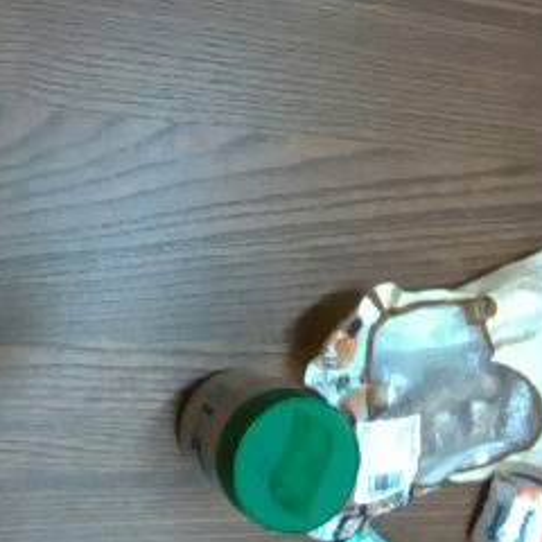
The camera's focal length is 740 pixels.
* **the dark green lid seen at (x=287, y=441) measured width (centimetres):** 7
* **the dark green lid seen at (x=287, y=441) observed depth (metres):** 0.34
